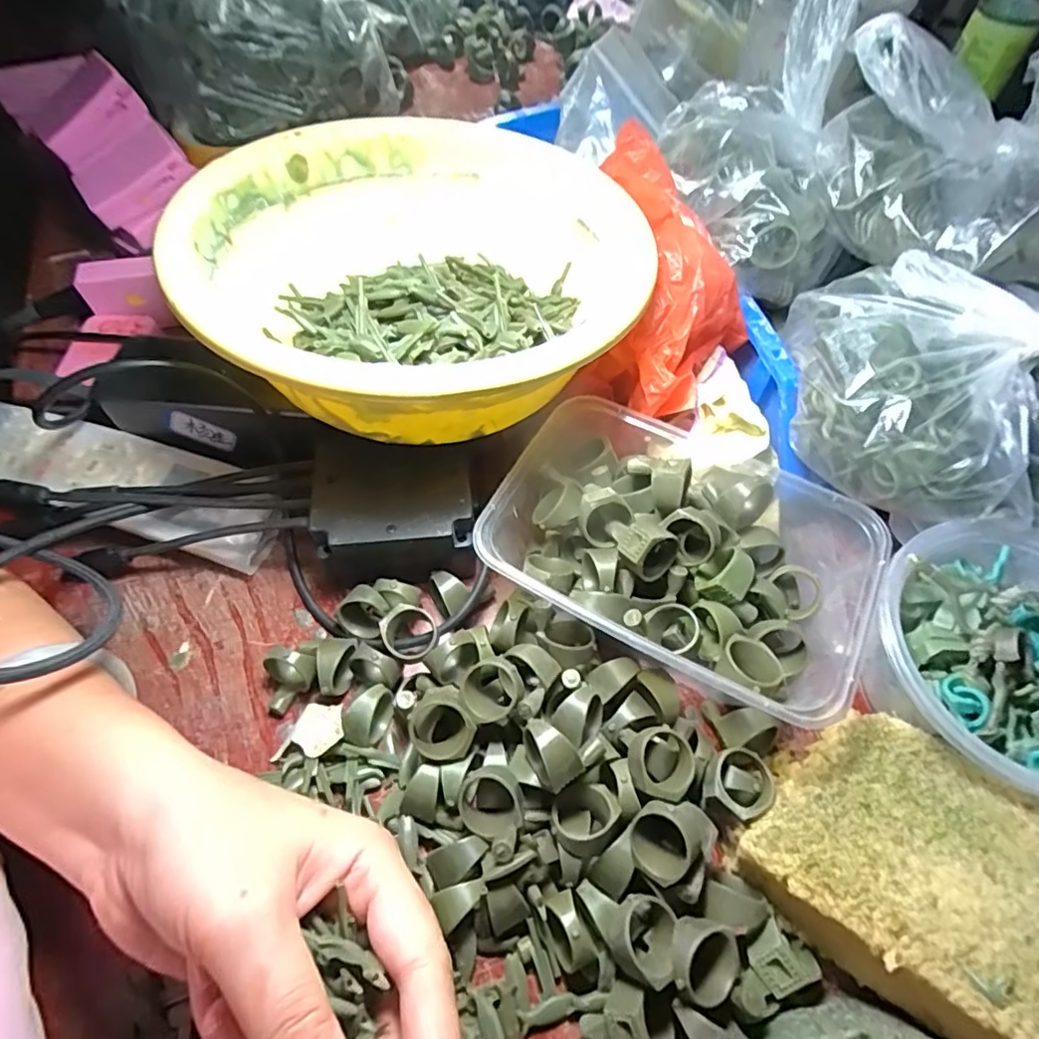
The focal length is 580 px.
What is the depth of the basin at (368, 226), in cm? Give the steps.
Endpoints: (152, 256), (654, 290)
Real size: about 27.0 cm
Size in the image = sqrt((654 - 152)^2 + (290 - 256)^2) = 503 px
Depth = focal length * real size / size in the image = 580 * 27.0 / 503 = 31.1 cm
